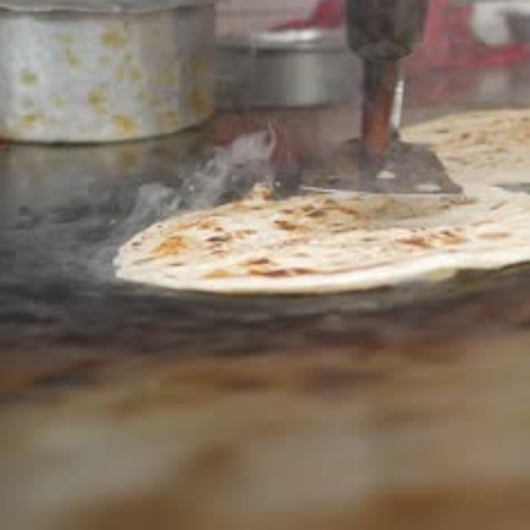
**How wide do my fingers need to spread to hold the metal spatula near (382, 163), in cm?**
7.8 cm

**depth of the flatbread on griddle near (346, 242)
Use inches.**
37.2 in

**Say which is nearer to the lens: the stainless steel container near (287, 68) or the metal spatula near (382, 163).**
The metal spatula

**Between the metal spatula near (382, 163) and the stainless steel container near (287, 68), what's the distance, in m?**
0.396 m

